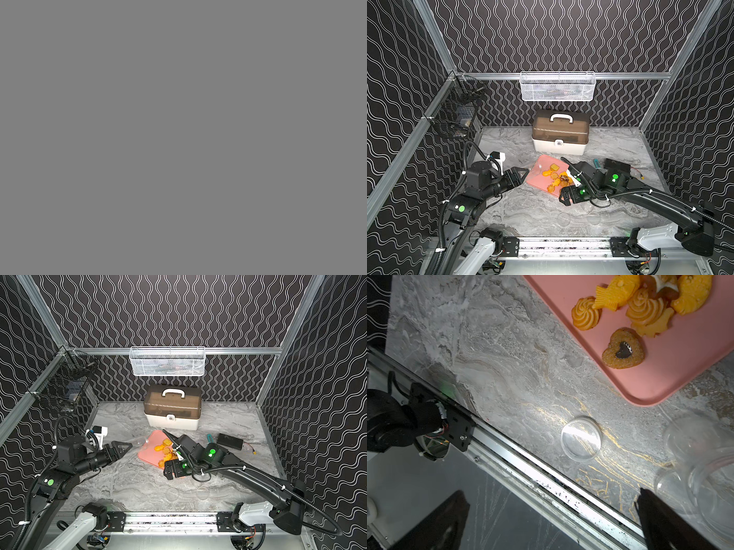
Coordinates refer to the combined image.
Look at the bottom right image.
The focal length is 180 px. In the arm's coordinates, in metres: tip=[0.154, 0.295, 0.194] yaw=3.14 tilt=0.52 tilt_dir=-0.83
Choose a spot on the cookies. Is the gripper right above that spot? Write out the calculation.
Cookies: pixel (653, 294)
Spot straight below the gripper: (599, 426)
Offset right in the image ~ 0.058 m
Offset up in the image ~ 0.150 m
Image right, in the arm's axes = (cos(yaw), sin(yaw)) = (cos(3.14), sin(3.14)) = (-1.000, 0.002)
Image up, in the arm's axes = (-sin(yaw), cos(yaw)) = (-0.002, -1.000)
Move = offset right * image right + offset up * image up = 0.058 * (-1.000, 0.002) + 0.150 * (-0.002, -1.000) = (-0.058, -0.150) m
Target = tip + move = (0.154, 0.295) + (-0.058, -0.150) = (0.096, 0.145) m
Distance to move = sqrt((-0.058)**2 + (-0.150)**2) = 0.161 m
Lined up (within 0.02 m)? 0.161 >= 0.02, so no
